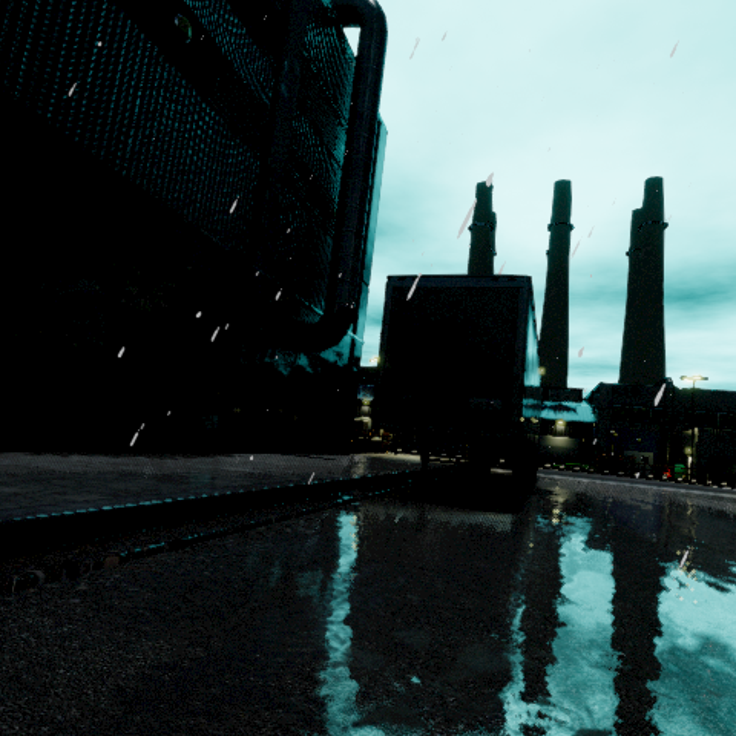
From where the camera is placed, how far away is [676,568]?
4.59m

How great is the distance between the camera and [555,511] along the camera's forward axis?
8.75m

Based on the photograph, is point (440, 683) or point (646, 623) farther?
point (646, 623)

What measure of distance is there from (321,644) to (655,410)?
6040 cm

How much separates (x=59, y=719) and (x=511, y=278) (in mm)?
8134

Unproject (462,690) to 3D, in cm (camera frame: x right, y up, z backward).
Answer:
(39, -130, -192)

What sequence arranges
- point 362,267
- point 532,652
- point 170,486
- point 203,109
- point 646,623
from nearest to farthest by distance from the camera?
point 532,652 < point 646,623 < point 170,486 < point 203,109 < point 362,267

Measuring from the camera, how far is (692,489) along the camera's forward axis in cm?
2611

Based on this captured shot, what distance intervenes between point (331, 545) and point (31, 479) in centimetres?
301

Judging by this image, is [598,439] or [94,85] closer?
[94,85]

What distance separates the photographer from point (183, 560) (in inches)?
139

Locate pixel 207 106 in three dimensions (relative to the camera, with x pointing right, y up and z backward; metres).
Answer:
(-3.57, 5.94, -11.73)

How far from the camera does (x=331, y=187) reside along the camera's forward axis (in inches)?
720

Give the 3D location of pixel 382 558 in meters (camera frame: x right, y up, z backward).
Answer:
(0.14, -1.59, -4.03)

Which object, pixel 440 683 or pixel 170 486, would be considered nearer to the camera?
pixel 440 683

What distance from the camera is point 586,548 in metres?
5.27

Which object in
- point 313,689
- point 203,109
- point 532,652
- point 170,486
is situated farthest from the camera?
point 203,109

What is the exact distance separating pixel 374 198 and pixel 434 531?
749 inches

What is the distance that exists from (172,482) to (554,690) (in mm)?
4839

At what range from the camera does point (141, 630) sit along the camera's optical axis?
2.31 metres

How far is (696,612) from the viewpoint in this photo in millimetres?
3172

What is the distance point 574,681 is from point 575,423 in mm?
65621

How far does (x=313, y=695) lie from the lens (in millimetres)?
1825
